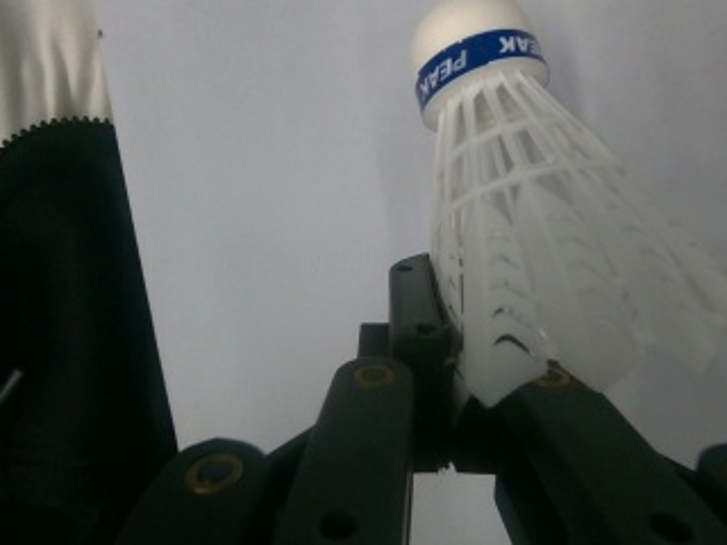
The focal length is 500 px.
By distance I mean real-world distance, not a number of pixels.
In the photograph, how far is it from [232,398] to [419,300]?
109mm

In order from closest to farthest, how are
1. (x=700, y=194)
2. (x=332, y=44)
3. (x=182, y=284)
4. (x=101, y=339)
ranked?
(x=700, y=194) → (x=332, y=44) → (x=182, y=284) → (x=101, y=339)

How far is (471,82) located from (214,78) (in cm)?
11.3

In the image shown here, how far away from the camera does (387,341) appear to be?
8.3 cm

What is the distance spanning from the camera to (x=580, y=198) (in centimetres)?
6.5

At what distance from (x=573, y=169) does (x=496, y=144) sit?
0.011m

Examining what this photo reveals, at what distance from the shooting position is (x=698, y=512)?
0.047m

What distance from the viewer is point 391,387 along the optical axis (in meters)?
0.069

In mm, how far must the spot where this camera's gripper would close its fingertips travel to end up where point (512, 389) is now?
41

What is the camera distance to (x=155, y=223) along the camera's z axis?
171 millimetres

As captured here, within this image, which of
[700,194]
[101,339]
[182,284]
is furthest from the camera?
[101,339]

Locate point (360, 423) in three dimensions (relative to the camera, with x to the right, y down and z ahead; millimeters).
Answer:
(0, 19, 62)

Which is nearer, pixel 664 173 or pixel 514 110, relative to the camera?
pixel 514 110

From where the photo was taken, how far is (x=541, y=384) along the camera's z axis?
73 mm

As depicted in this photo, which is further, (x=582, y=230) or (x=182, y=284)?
(x=182, y=284)

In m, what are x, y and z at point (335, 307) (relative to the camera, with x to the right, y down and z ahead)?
(-0.009, 0.011, 0.156)

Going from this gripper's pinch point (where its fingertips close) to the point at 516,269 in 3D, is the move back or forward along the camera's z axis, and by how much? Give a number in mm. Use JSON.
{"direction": "back", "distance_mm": 43}

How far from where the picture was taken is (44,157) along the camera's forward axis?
0.186 metres

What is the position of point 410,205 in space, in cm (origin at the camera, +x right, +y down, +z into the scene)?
(1.4, -2.0, 14.6)

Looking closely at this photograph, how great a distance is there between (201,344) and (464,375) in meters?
0.119

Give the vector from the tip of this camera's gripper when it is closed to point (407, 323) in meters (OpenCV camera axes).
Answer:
(-0.006, 0.002, -0.034)

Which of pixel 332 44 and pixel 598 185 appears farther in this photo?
pixel 332 44

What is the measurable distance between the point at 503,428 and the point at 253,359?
10.9 centimetres

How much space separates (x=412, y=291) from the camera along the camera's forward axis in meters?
0.085

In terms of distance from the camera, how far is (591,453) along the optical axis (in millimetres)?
57

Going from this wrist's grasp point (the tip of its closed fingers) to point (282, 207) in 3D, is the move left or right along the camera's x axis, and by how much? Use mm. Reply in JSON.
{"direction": "left", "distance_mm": 39}

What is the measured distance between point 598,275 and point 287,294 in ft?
0.361
